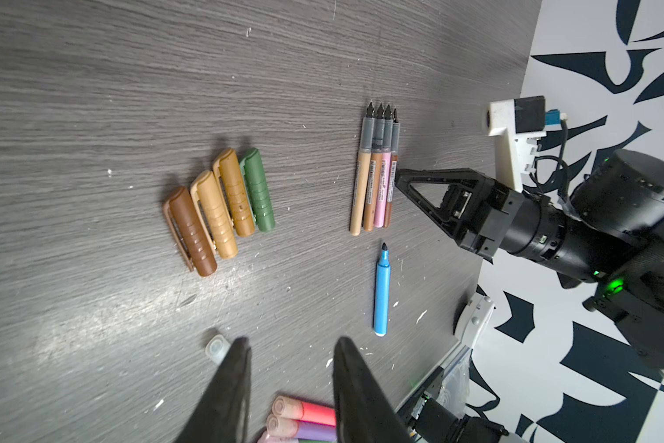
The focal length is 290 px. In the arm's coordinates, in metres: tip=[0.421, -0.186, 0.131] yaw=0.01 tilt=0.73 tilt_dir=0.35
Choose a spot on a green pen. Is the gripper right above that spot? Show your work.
Green pen: pixel (251, 161)
Where the gripper would land: (163, 239)
Gap right in the picture ≈ 0.057 m
Gap up in the picture ≈ 0.042 m
Picture right, in the arm's axes = (cos(yaw), sin(yaw)) = (cos(0.01), sin(0.01)) = (1.000, 0.010)
Picture up, in the arm's axes = (-sin(yaw), cos(yaw)) = (-0.010, 1.000)
Move = gap right × picture right + gap up × picture up = 0.057 × (1.000, 0.010) + 0.042 × (-0.010, 1.000) = (0.057, 0.043) m
Target = tip + move = (0.421, -0.186) + (0.057, 0.043) = (0.478, -0.143) m
Distance to move = √(0.057² + 0.043²) = 0.071 m
Lined up (within 0.02 m)? 0.071 ≥ 0.02, so no
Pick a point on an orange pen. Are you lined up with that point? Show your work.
Orange pen: pixel (205, 190)
Where the gripper would land: (163, 239)
Gap right in the picture ≈ 0.023 m
Gap up in the picture ≈ 0.029 m
Picture right, in the arm's axes = (cos(yaw), sin(yaw)) = (cos(0.01), sin(0.01)) = (1.000, 0.010)
Picture up, in the arm's axes = (-sin(yaw), cos(yaw)) = (-0.010, 1.000)
Move = gap right × picture right + gap up × picture up = 0.023 × (1.000, 0.010) + 0.029 × (-0.010, 1.000) = (0.023, 0.029) m
Target = tip + move = (0.421, -0.186) + (0.023, 0.029) = (0.444, -0.157) m
Distance to move = √(0.023² + 0.029²) = 0.037 m
Lined up (within 0.02 m)? 0.037 ≥ 0.02, so no
